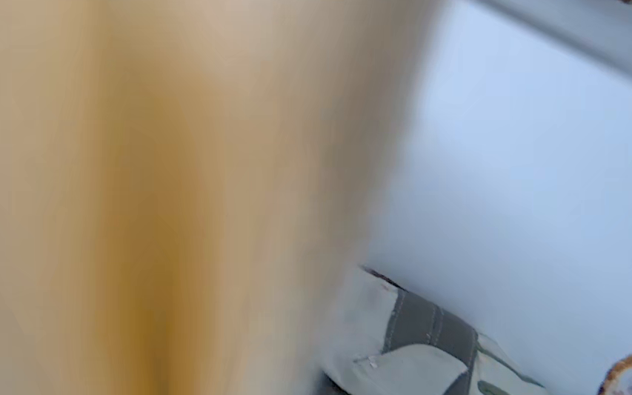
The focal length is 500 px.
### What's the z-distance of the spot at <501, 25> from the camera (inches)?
16.5 in

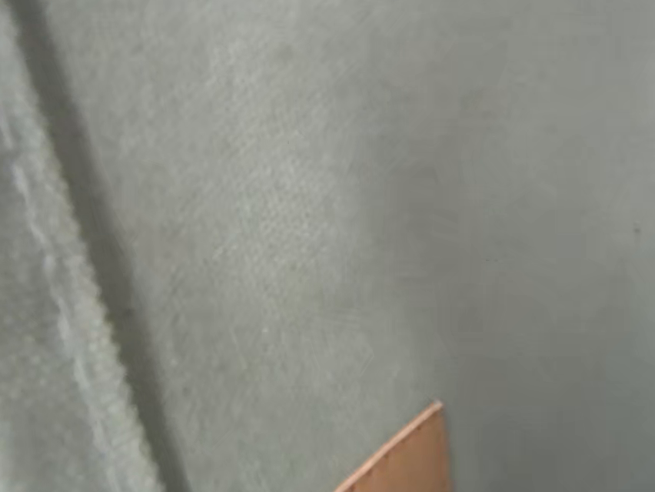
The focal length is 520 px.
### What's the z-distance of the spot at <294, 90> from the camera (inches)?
3.2 in

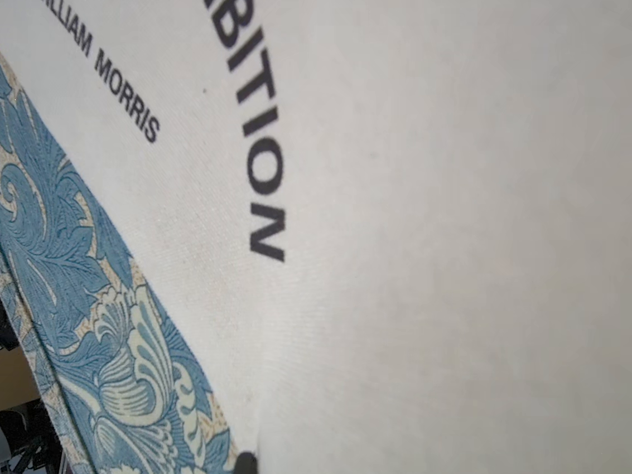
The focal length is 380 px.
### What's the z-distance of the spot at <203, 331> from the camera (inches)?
3.9 in

